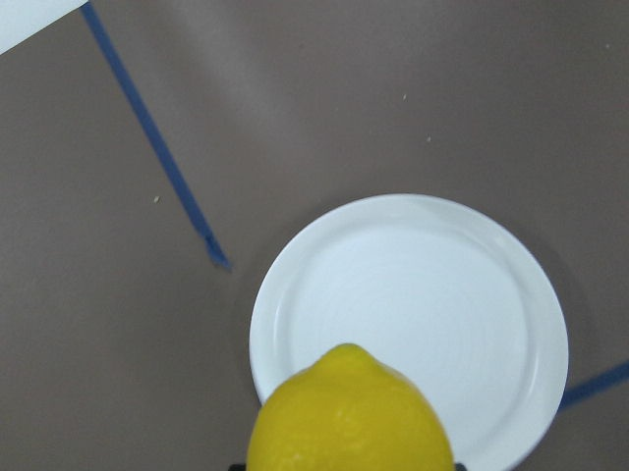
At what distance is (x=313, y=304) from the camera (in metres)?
0.288

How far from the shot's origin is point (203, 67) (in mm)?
313

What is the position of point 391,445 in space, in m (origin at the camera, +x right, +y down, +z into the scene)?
(0.020, 0.054, 0.120)

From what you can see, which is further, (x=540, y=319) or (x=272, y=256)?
(x=272, y=256)

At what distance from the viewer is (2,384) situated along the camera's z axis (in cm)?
31.6

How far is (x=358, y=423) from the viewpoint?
12.3 centimetres

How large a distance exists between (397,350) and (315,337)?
0.168 ft

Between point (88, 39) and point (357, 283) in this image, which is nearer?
point (357, 283)

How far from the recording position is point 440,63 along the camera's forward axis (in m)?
0.294

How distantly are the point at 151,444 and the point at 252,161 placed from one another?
19.9cm

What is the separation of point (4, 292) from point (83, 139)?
4.79 inches

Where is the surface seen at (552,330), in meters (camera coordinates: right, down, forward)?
(0.137, 0.053, 0.263)

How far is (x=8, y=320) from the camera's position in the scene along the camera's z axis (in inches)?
12.58

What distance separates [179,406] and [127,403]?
0.036 metres

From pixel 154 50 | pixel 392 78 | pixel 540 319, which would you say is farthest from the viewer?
pixel 154 50

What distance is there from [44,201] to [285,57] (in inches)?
7.75

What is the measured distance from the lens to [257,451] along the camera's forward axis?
130 mm

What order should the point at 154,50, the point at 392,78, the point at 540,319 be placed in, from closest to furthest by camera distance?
1. the point at 540,319
2. the point at 392,78
3. the point at 154,50

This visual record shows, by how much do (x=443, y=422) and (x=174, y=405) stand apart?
0.172 meters

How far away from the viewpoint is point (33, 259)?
1.051 ft

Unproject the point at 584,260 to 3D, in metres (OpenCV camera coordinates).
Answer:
(0.162, 0.013, 0.275)

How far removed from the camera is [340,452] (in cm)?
11.8

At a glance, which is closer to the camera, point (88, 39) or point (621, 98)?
point (621, 98)
